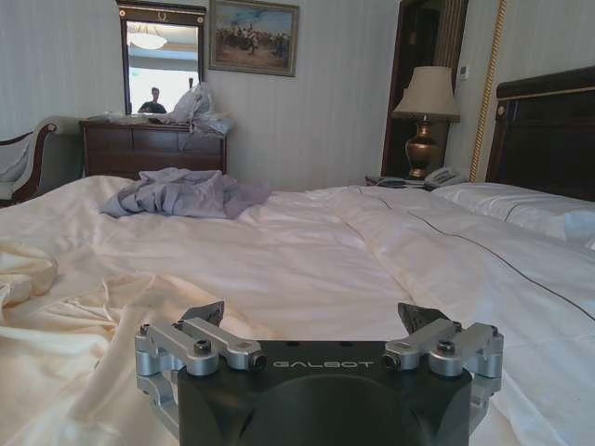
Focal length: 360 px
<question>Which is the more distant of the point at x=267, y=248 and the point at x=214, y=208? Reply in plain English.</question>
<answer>Of the point at x=267, y=248 and the point at x=214, y=208, the camera is farther from the point at x=214, y=208.</answer>
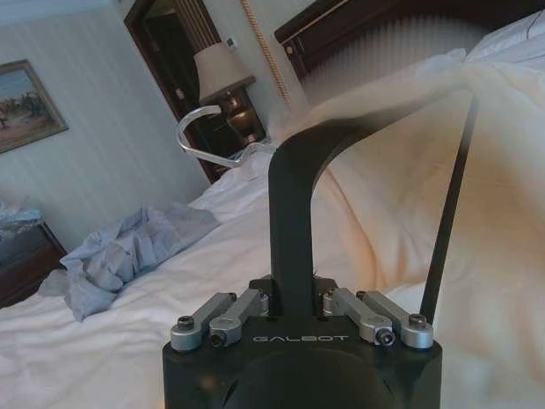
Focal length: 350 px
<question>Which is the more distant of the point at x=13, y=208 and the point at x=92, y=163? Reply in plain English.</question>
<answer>Of the point at x=13, y=208 and the point at x=92, y=163, the camera is farther from the point at x=92, y=163.</answer>
